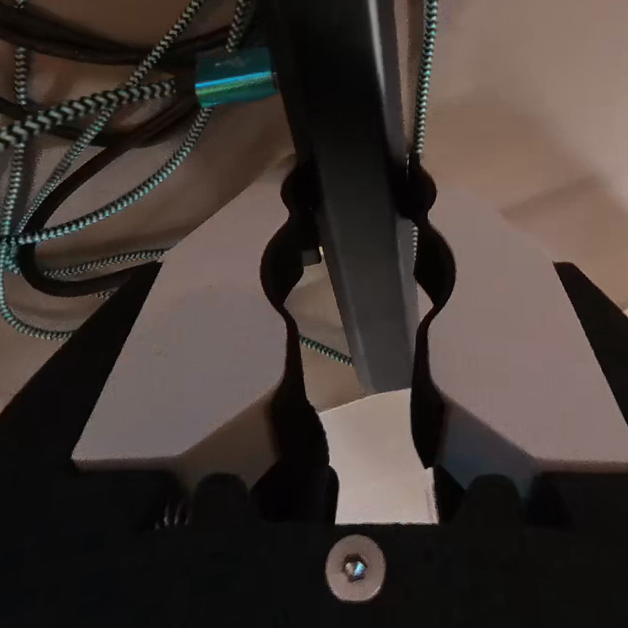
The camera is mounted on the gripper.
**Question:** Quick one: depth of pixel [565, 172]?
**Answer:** 18.7 cm

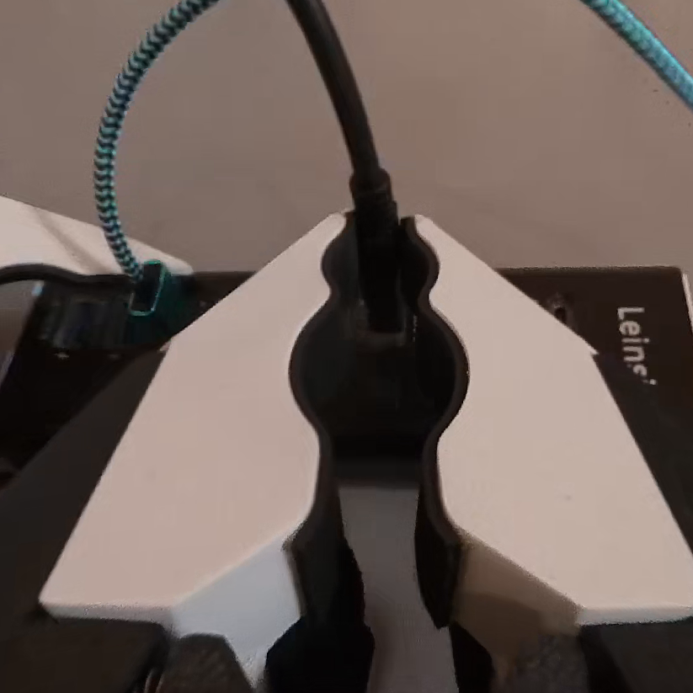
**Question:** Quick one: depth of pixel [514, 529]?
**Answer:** 7.3 cm

